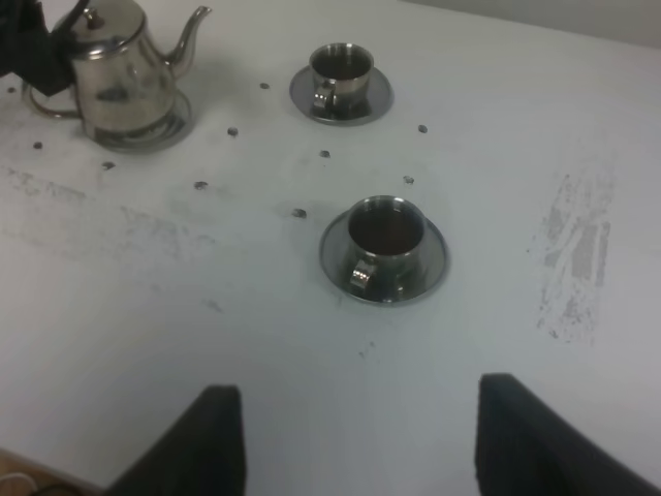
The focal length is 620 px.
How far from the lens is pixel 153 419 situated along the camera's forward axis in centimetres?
38.3

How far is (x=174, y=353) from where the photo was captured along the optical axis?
0.413 m

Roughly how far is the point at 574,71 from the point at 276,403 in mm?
458

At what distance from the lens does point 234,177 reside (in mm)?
524

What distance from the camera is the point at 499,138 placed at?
1.831 ft

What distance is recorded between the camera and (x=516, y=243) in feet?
1.565

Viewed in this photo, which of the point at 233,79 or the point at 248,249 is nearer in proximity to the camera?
the point at 248,249

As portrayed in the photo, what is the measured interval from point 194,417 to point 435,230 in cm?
39.9

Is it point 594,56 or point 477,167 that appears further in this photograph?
point 594,56

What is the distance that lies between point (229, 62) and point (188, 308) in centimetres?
30.4

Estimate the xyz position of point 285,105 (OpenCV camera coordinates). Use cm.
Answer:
(-4.0, -13.8, 58.9)

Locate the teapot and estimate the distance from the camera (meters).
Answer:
(117, 73), 0.480 meters

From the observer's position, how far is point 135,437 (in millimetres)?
375

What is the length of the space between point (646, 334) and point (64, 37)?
465 millimetres

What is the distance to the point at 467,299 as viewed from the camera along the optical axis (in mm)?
443

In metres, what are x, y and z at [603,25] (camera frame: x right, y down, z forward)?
(0.291, -0.240, 0.665)

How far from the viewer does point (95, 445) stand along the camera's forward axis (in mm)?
372
